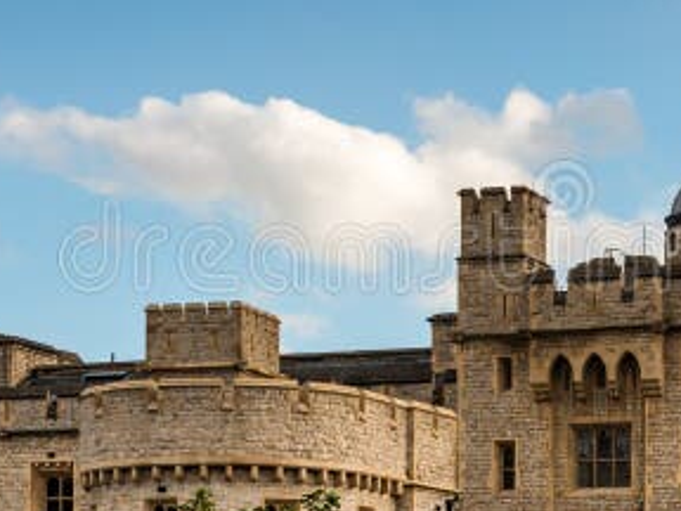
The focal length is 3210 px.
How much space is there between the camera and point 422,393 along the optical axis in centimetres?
7970

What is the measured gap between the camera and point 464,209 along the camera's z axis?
77881mm

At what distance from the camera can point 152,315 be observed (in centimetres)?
7664

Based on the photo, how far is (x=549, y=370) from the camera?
7606cm

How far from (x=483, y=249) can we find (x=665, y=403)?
583cm

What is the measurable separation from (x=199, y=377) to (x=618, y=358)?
983 centimetres

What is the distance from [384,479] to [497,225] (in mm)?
9627

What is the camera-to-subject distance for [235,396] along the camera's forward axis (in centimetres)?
6679

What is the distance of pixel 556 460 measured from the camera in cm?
7607

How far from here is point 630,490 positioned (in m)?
75.3

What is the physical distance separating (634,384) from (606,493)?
8.68ft

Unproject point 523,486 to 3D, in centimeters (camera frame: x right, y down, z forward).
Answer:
(435, 547, 7616)

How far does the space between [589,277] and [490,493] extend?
5.63 metres

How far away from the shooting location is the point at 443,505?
74.1 metres

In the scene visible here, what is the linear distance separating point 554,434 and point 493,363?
7.65 feet

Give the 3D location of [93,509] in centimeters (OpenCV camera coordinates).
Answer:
(-541, 556, 7051)

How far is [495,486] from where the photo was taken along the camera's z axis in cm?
7636

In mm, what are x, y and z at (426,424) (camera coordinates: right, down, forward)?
(1954, 3826, 72700)
